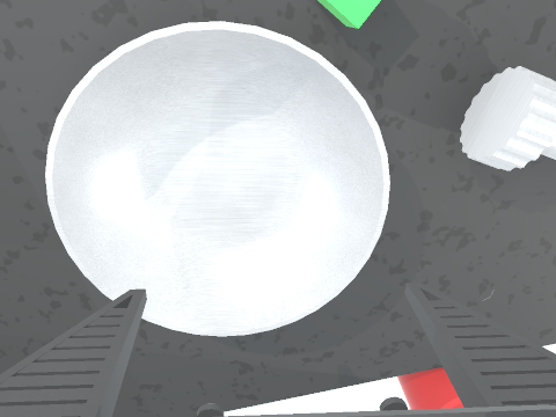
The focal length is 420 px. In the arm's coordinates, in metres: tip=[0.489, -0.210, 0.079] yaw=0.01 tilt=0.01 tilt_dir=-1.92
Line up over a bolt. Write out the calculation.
Bolt: pixel (529, 125)
Going straight down, the gripper lands at: (263, 170)
Offset right in the image ≈ 0.118 m
Offset up in the image ≈ 0.036 m
Image right, in the arm's axes = (cos(yaw), sin(yaw)) = (cos(0.01), sin(0.01)) = (1.000, 0.010)
Image up, in the arm's axes = (-sin(yaw), cos(yaw)) = (-0.010, 1.000)
Move = offset right · image right + offset up · image up = 0.118 · (1.000, 0.010) + 0.036 · (-0.010, 1.000) = (0.118, 0.037) m
New position = tip + move = (0.489, -0.210) + (0.118, 0.037) = (0.607, -0.173) m
Distance to move = √(0.118² + 0.037²) = 0.124 m
Lined up already (within 0.02 m)? 0.124 ≥ 0.02, so no
